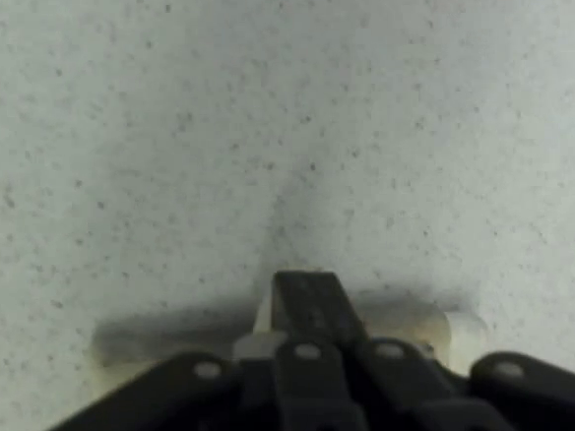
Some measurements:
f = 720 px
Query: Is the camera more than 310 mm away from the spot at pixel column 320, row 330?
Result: nope
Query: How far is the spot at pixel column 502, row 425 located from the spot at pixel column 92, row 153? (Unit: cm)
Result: 15.7
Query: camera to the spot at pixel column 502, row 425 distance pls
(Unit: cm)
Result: 10.5
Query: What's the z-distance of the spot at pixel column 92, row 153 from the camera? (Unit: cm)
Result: 22.3
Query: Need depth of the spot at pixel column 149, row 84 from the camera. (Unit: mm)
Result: 231
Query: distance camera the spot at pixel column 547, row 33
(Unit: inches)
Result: 12.6
